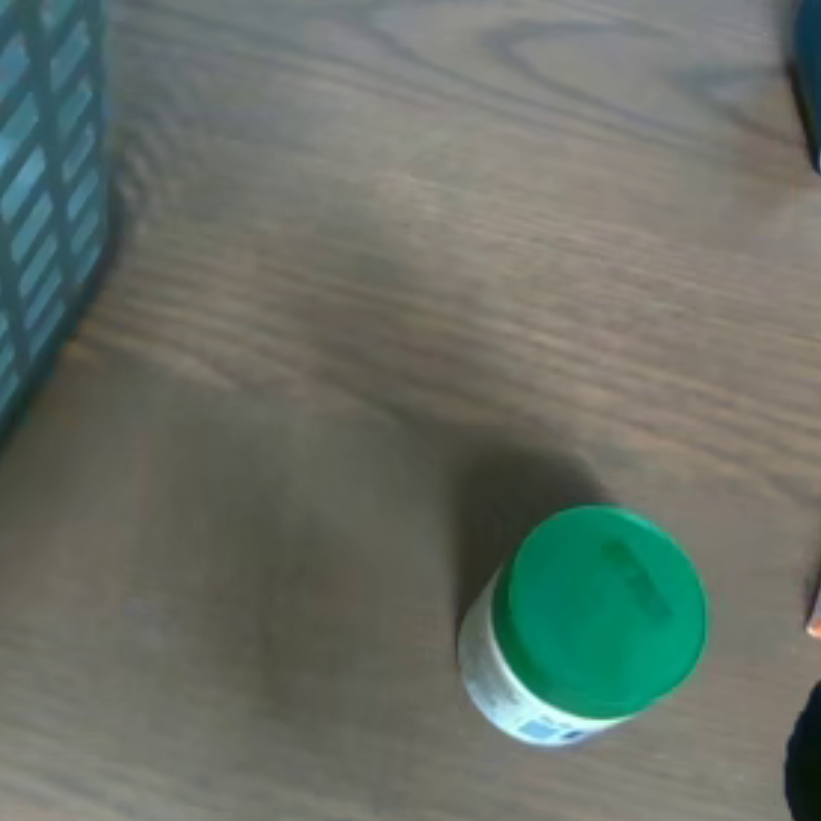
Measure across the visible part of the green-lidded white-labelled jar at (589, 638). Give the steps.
Physical size ≈ 6.0 cm
Edge pixels: (512, 561), (653, 702)
Size in pixels = √((653 - 512)² + (702 - 561)²) = 199 px
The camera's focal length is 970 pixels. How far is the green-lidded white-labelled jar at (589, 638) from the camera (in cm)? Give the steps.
Distance = focal length × physical size / size in pixels = 970 × 6.0 / 199 = 29.2 cm
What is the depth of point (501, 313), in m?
0.454
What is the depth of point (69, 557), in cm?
38.5
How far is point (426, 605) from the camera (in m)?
0.386
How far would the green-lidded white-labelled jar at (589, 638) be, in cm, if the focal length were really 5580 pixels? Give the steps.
Distance = focal length × physical size / size in pixels = 5580 × 6.0 / 199 = 168.2 cm
